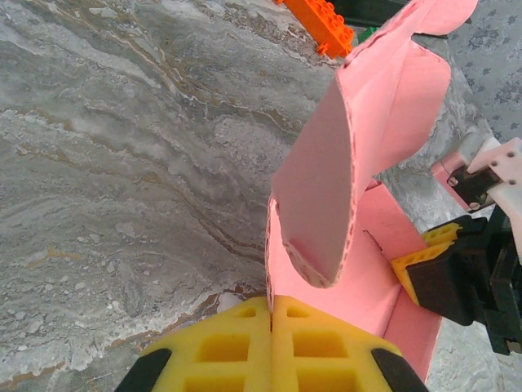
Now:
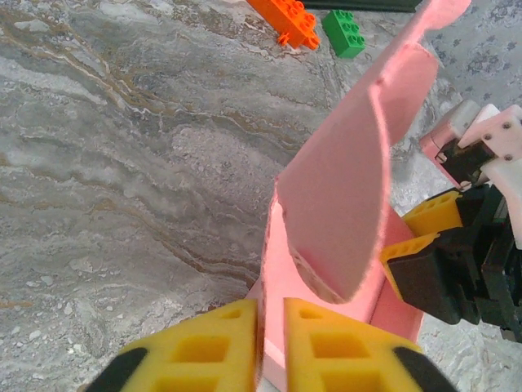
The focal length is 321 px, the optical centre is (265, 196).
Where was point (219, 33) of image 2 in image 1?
[264, 37]
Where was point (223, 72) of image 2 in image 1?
[265, 72]
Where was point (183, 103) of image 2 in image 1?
[227, 95]
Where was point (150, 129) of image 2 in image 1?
[196, 115]
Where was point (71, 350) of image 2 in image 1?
[110, 306]
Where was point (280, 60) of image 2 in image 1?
[318, 68]
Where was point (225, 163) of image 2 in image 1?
[261, 155]
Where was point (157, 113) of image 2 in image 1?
[204, 101]
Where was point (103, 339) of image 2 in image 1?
[139, 300]
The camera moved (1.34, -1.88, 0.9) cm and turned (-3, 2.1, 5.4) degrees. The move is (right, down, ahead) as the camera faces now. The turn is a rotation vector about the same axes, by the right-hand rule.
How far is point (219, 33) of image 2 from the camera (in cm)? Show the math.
Same point in image 1: (264, 37)
Lens distortion: small
Corrected for the turn = (264, 37) rotated by (3, -2.1, -5.4) degrees = (236, 17)
Disparity in x = 236 - 219 = 17 px
Pixels from centre = 236 - 265 = -29 px
Depth = (focal length * move right - pixels from centre * move ahead) / disparity = (321 * 1.34 - (-29) * 0.9) / 17 = (430.14 - (-26.1)) / 17 = 456.24 / 17 = 26.8 cm
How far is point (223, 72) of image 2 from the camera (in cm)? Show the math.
Same point in image 1: (265, 72)
Lens distortion: small
Corrected for the turn = (265, 72) rotated by (3, -2.1, -5.4) degrees = (240, 53)
Disparity in y = 53 - 72 = -19 px
Pixels from centre = 53 - 196 = -143 px
Depth = (focal length * move down - pixels from centre * move ahead) / disparity = (321 * (-1.88) - (-143) * 0.9) / (-19) = (-603.48 - (-128.7)) / (-19) = -474.78 / (-19) = 25.0 cm
